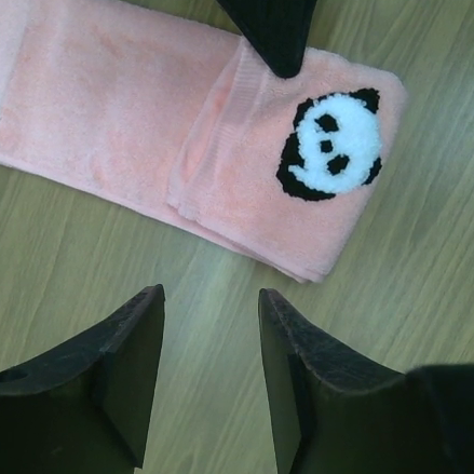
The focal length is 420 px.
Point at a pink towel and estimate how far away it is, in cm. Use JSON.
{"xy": [148, 110], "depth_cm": 28.1}
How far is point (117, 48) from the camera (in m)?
0.280
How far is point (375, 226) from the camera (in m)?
0.266
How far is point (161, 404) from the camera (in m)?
0.303
